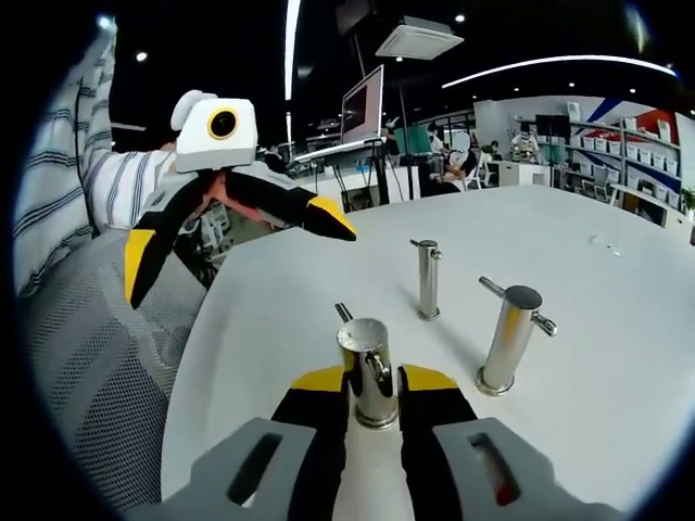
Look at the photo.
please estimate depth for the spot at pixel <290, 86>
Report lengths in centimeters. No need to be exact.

302

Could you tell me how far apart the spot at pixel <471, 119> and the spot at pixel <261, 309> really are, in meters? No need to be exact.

6.35

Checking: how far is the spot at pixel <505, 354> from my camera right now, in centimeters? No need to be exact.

9

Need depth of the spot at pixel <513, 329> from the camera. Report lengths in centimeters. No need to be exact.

8

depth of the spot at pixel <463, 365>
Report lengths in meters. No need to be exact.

0.13

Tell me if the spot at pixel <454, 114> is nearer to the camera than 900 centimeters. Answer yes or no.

Yes

